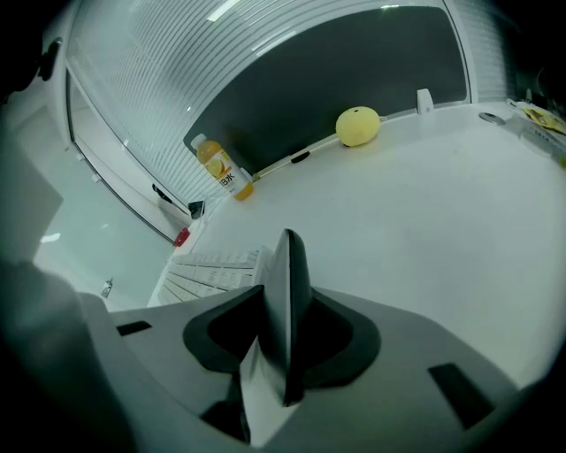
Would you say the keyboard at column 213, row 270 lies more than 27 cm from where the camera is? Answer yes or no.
no
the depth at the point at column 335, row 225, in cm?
The camera is 14.4 cm from the point at column 335, row 225.
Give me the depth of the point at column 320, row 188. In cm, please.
About 19.8 cm.
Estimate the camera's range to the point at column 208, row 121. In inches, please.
Somewhere near 10.6 in.
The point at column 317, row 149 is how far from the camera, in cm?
29.1 cm from the camera.
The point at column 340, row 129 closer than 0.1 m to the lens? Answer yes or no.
no
